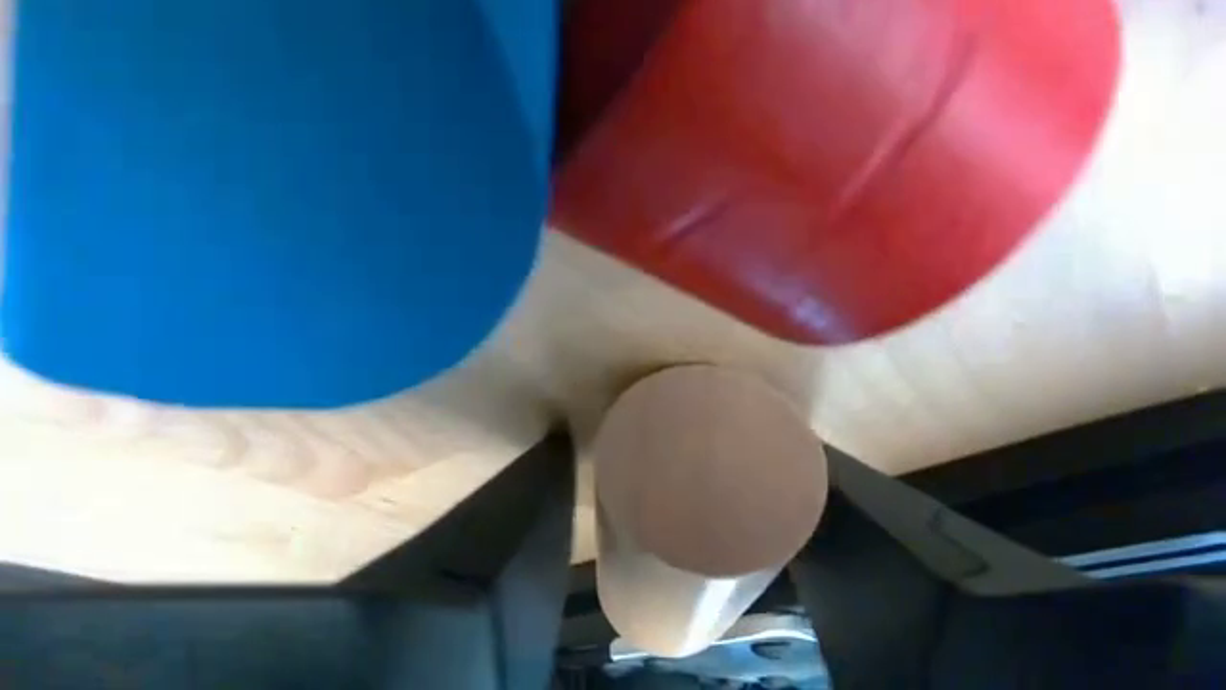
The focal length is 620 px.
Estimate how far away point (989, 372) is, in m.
0.082
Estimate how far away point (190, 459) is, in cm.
9.9
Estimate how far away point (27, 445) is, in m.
0.095
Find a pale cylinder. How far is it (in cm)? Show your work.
Pixel: (713, 485)
Opposite edges: (599, 514), (825, 505)
Size in the image = sqrt((825 - 599)**2 + (514 - 505)**2) = 226 px
True size ~ 2.9 cm
Depth = focal length * true size / size in the image = 620 * 2.9 / 226 = 8.0 cm
